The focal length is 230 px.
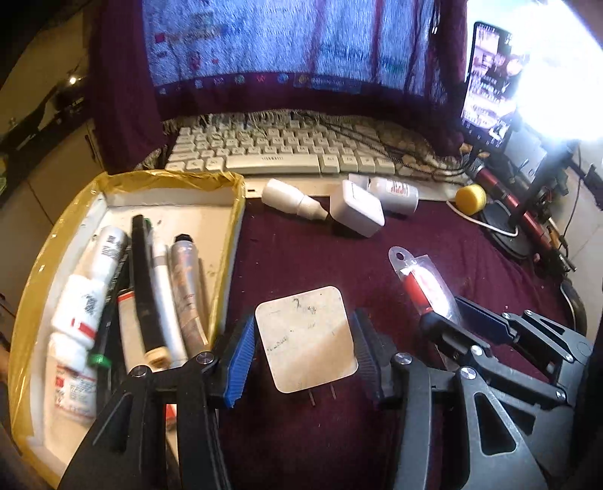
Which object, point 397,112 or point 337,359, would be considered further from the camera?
point 397,112

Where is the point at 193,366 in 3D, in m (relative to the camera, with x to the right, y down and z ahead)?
(-0.040, 0.041, 0.071)

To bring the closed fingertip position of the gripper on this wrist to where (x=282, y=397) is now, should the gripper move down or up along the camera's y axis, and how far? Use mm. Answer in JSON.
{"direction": "down", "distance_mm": 54}

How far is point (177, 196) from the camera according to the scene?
206 mm

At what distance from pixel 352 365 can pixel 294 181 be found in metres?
0.202

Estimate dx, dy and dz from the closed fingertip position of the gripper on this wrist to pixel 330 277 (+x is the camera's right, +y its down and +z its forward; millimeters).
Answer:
(22, -16, 52)

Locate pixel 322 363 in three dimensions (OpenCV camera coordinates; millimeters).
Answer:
(10, 52, 102)

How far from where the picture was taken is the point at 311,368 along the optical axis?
0.332 ft

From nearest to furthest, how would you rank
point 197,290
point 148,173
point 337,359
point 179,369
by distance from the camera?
point 179,369 → point 337,359 → point 197,290 → point 148,173

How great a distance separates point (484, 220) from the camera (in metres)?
0.243

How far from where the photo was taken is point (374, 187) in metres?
0.217

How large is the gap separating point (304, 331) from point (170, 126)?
0.324 m

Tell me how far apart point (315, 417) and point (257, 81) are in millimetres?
341

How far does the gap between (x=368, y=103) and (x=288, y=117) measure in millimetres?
121

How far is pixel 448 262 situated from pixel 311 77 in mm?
277

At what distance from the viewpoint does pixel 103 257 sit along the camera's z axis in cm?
13.3

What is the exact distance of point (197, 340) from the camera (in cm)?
11.7

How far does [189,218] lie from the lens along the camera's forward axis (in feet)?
0.675

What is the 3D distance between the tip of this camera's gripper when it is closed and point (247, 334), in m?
0.040

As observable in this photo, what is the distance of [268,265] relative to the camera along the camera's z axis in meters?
0.185

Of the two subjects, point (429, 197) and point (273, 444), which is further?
point (429, 197)

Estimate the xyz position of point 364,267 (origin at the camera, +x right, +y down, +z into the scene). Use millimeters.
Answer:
(52, 11, 191)

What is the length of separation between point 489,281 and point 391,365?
209 millimetres

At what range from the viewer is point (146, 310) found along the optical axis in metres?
0.105

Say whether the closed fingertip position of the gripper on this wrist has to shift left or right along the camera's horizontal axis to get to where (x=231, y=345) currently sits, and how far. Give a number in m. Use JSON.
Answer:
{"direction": "left", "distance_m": 0.029}

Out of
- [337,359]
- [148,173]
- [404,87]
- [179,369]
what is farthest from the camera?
[404,87]
